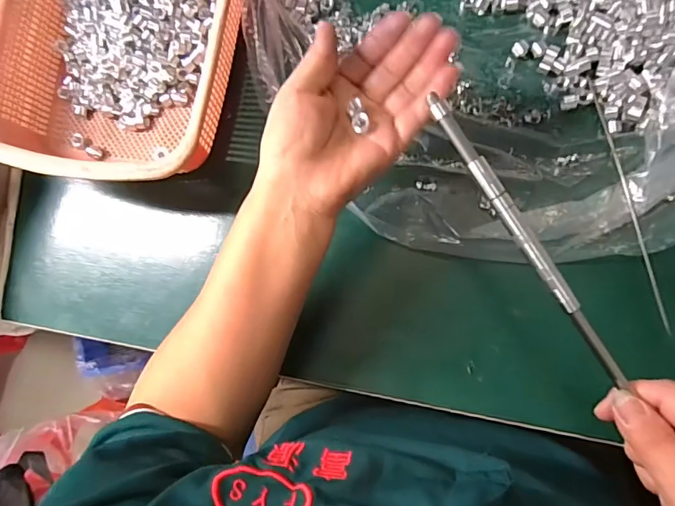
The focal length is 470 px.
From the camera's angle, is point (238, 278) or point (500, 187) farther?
point (238, 278)

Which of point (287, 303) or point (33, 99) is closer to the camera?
point (287, 303)

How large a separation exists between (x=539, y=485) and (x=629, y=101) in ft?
0.97

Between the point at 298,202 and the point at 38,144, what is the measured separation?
0.30 metres

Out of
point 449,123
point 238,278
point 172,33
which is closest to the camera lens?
point 449,123

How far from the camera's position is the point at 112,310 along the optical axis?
42.7 centimetres

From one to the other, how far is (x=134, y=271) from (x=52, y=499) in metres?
0.23

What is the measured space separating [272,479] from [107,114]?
1.244 ft

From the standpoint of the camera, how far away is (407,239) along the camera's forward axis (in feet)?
1.28

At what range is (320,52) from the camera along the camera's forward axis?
31.0cm

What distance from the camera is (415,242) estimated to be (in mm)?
390

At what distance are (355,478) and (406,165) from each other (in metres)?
0.25

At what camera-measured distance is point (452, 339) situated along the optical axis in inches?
15.43

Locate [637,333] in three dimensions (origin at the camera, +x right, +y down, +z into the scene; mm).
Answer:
(219, 60, 355)

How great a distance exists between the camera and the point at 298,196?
0.997 feet

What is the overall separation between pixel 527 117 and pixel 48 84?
0.44 metres

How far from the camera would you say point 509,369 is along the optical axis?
374 millimetres

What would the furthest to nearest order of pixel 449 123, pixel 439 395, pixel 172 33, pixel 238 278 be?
pixel 172 33, pixel 439 395, pixel 238 278, pixel 449 123

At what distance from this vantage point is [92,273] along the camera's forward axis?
440 millimetres

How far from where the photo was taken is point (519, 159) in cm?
38.9

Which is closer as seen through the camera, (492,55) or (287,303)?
(287,303)

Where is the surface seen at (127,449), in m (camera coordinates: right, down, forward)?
(-0.122, 0.114, 0.268)

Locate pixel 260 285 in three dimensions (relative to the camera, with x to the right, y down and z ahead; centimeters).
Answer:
(-5.1, 2.1, 31.2)
